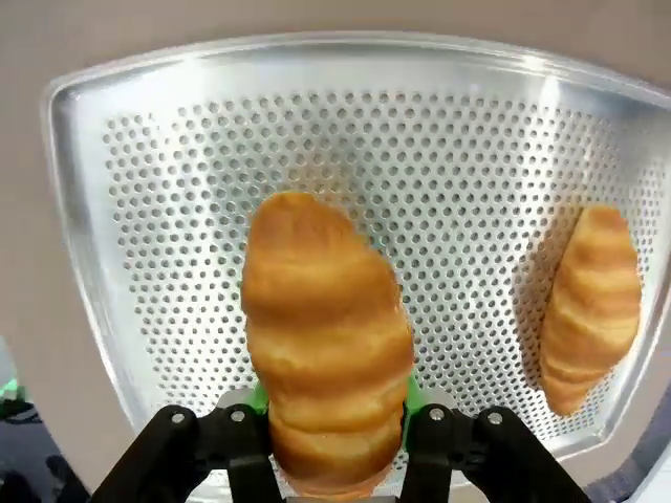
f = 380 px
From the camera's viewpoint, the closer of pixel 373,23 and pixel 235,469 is pixel 235,469.
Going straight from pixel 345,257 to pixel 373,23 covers 12 cm.
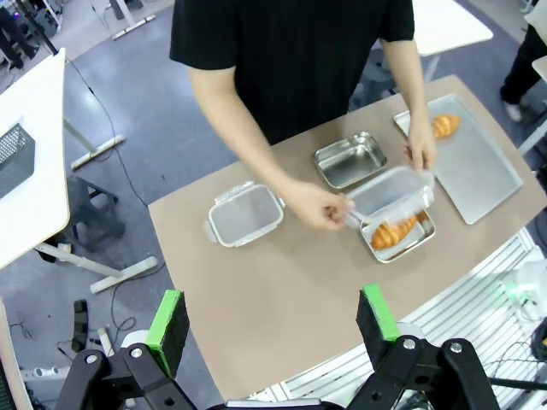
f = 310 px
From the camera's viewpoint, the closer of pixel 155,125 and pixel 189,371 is pixel 189,371.
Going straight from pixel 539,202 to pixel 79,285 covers 242 cm.
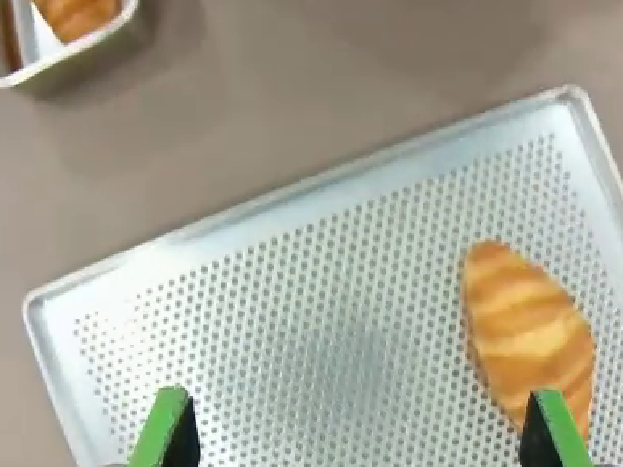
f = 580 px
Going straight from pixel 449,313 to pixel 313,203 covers 11 cm.
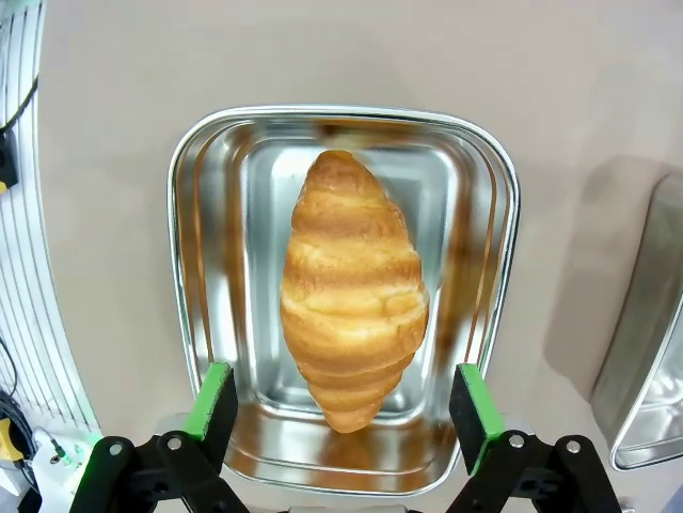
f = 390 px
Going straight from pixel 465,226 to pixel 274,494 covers 25 cm.
